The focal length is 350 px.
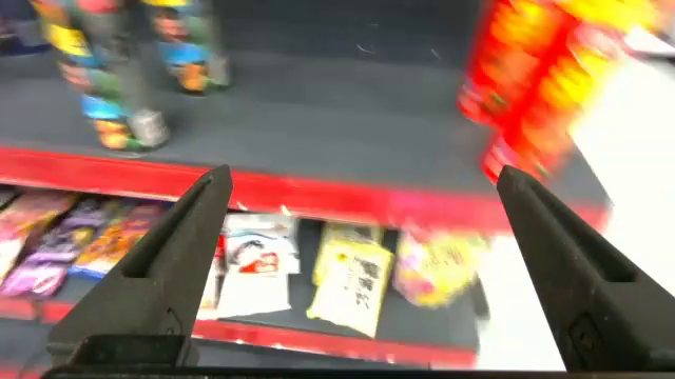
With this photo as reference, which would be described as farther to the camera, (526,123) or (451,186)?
(451,186)

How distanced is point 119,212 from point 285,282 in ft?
1.420

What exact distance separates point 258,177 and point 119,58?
0.161m

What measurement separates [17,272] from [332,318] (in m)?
0.663

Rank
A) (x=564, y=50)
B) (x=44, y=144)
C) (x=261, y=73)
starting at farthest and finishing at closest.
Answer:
(x=261, y=73) > (x=44, y=144) > (x=564, y=50)

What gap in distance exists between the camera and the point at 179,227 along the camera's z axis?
9.5 cm

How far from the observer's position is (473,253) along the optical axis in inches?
24.84

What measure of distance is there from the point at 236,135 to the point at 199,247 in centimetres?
33.2

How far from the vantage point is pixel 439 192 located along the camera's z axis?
1.182ft

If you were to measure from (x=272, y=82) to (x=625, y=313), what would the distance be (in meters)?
0.500

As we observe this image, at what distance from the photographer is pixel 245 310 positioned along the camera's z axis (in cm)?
69.3

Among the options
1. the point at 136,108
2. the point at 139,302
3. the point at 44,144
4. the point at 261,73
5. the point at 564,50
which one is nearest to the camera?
the point at 139,302

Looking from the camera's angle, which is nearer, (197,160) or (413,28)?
(197,160)

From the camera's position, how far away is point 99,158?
1.241ft

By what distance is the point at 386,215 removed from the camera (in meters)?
0.372

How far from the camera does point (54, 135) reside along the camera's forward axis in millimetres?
413

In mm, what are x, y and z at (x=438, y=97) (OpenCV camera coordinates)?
(147, -134, 502)

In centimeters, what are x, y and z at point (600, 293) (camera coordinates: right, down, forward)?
(5.8, 2.2, 7.6)

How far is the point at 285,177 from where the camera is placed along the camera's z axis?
0.365m

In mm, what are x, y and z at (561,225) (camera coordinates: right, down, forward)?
(63, 10, 97)

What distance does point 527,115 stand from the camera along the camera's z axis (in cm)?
31.7

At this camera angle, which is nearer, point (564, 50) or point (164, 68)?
point (564, 50)

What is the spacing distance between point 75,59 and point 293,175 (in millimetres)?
212
